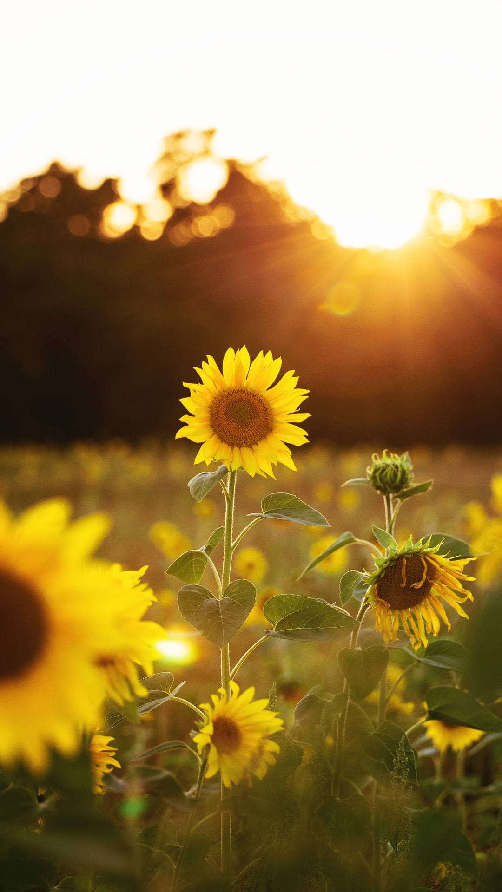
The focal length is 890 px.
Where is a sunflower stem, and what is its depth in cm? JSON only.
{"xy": [224, 653], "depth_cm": 101.9}
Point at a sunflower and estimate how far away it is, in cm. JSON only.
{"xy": [128, 637], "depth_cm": 78.1}
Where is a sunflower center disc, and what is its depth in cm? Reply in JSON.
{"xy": [406, 581], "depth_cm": 103.5}
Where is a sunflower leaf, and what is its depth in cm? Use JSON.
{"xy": [307, 619], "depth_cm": 100.3}
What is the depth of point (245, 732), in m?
0.983
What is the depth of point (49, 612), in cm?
67.9
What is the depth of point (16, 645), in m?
0.676
